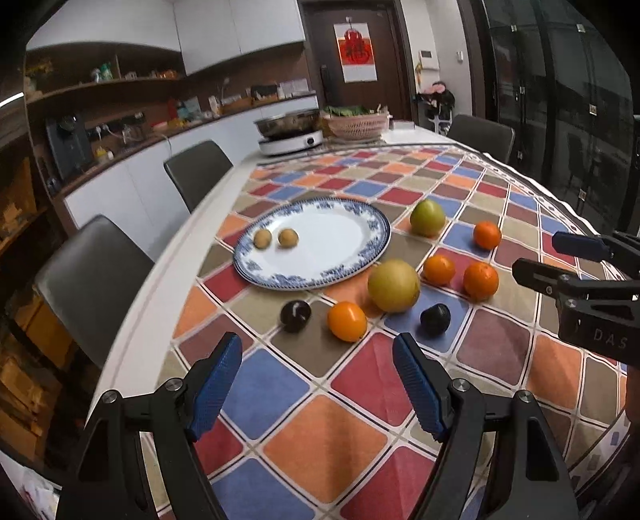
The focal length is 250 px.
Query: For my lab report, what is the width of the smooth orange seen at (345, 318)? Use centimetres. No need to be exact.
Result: 4 centimetres
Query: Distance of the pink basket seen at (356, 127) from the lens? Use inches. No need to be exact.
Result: 29 inches
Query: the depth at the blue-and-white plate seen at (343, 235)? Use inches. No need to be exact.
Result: 13 inches
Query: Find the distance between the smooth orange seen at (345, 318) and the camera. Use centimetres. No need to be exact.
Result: 20 centimetres
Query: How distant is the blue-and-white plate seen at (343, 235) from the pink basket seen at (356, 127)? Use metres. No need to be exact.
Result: 0.60 metres
